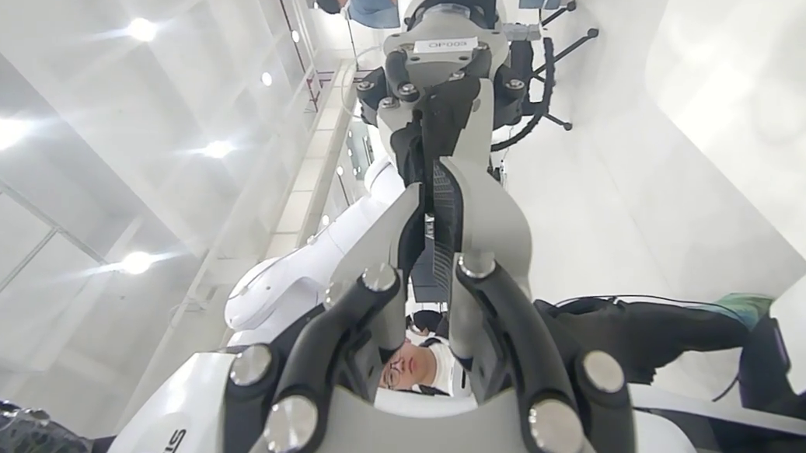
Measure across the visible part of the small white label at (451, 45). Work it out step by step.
Actual size ≈ 3.5 cm
Opposite edges: (414, 47), (478, 44)
Size in the image = √((478 − 414)² + (47 − 44)²) = 64 px
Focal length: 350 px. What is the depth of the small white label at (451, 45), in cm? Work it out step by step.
Distance from the camera = focal length × actual size ÷ size in the image = 350 × 3.5 ÷ 64 = 19.1 cm
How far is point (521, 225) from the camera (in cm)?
9.6
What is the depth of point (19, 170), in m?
3.00
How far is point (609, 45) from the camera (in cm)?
185.2
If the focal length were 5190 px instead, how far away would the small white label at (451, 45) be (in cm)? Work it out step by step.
Distance from the camera = focal length × actual size ÷ size in the image = 5190 × 3.5 ÷ 64 = 283.8 cm
